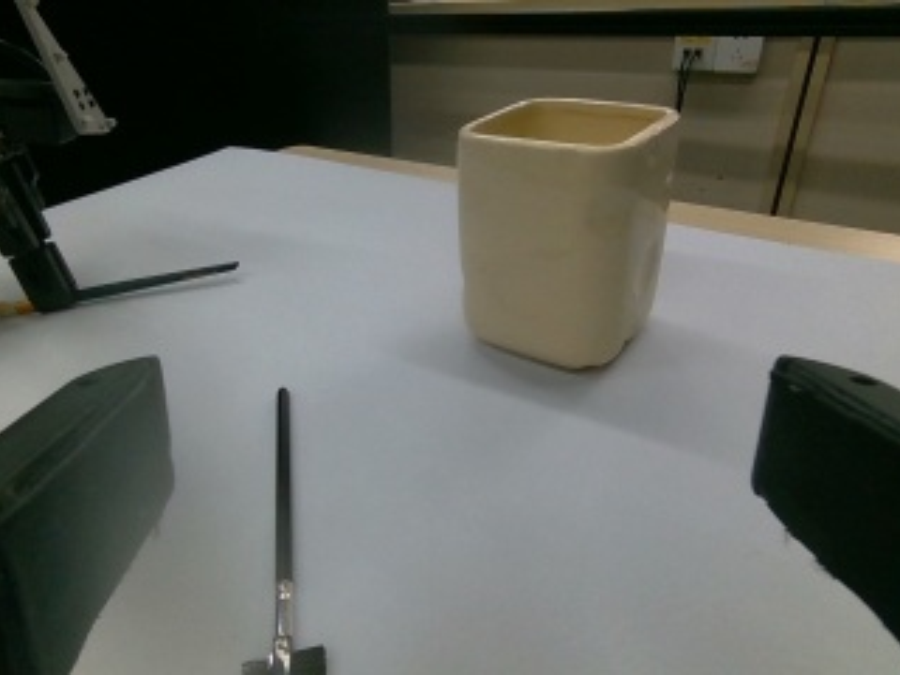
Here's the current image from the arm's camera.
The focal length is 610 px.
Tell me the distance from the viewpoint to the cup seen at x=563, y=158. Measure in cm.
Roughly 23.9cm from the viewpoint.
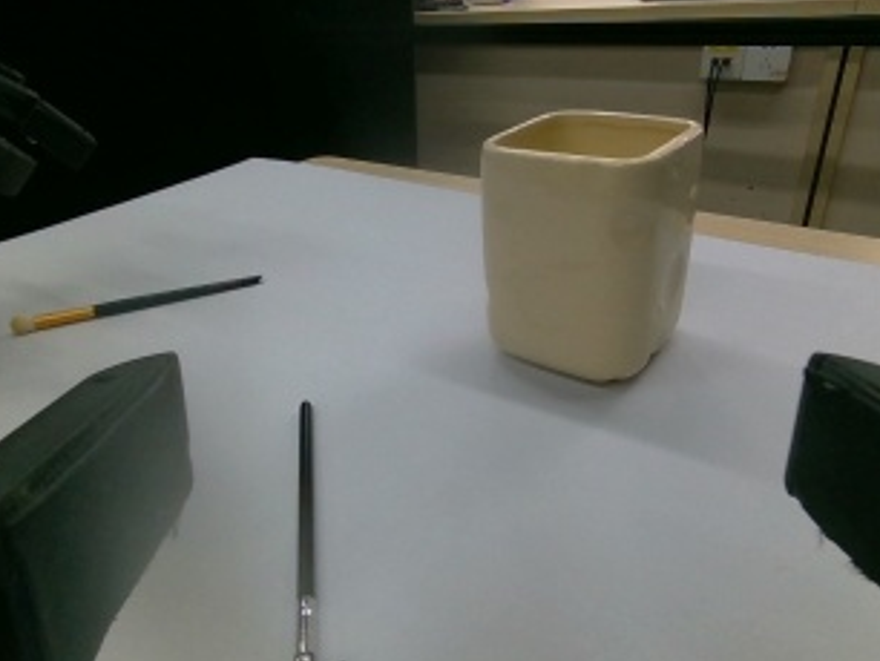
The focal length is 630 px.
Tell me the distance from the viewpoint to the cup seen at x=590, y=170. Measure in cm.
Roughly 24.4cm from the viewpoint.
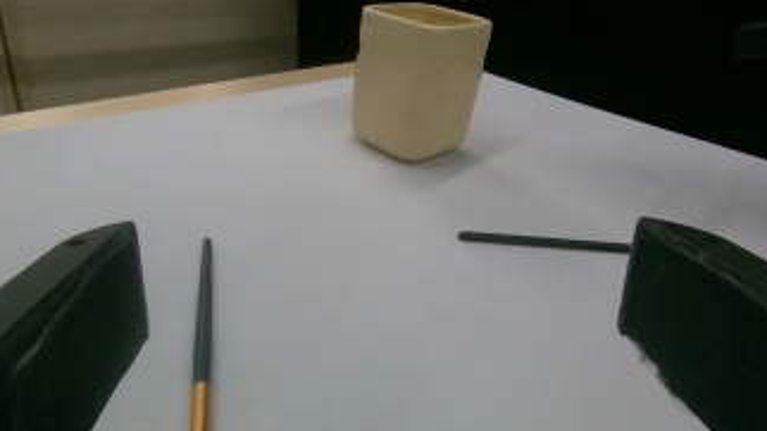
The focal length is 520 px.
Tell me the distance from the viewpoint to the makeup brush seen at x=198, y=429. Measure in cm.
Roughly 18.8cm from the viewpoint.
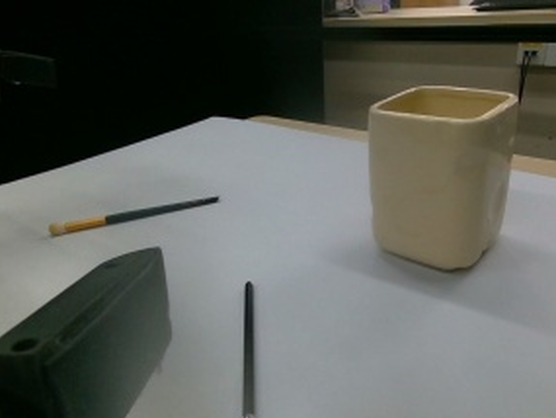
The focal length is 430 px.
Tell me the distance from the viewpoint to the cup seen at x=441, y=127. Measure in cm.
Roughly 24.5cm from the viewpoint.
